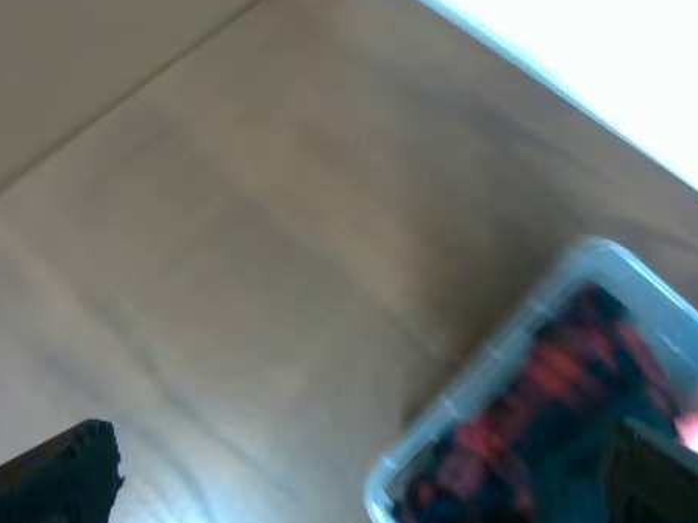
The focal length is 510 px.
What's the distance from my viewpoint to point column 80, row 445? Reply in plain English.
Point column 80, row 445 lies at roughly 3.4 inches from the camera.
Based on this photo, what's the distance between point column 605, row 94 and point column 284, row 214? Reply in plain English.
Going straight from point column 605, row 94 to point column 284, row 214 covers 15.5 inches.
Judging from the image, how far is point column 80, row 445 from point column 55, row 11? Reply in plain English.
The straight-line distance between point column 80, row 445 and point column 55, row 11 is 21.0 inches.
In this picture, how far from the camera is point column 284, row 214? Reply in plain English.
Seen from the camera, point column 284, row 214 lies at a depth of 21.2 inches.
